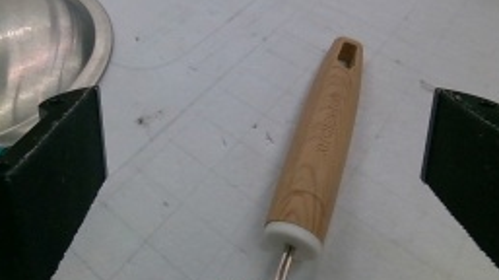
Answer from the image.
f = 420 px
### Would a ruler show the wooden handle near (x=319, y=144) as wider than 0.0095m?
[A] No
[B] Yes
B

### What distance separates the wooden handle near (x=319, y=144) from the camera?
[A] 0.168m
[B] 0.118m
A

